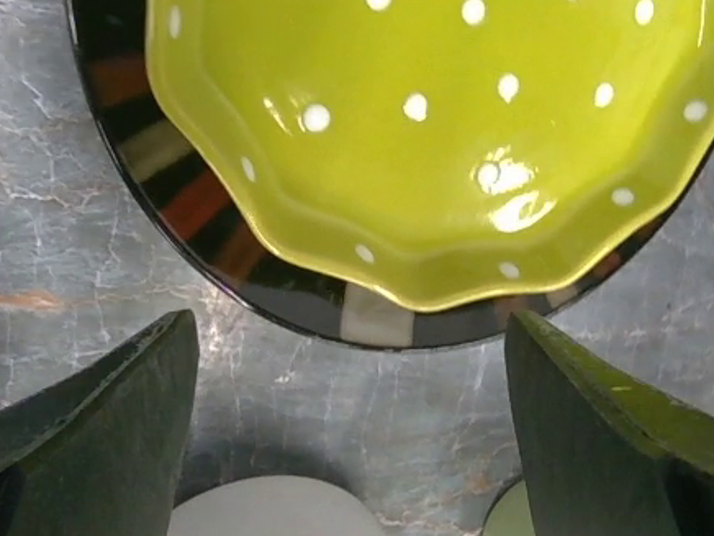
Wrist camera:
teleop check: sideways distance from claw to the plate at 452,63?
30mm to the right
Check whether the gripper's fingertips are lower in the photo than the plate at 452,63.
yes
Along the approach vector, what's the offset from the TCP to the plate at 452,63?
91mm
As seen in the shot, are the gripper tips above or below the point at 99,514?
above
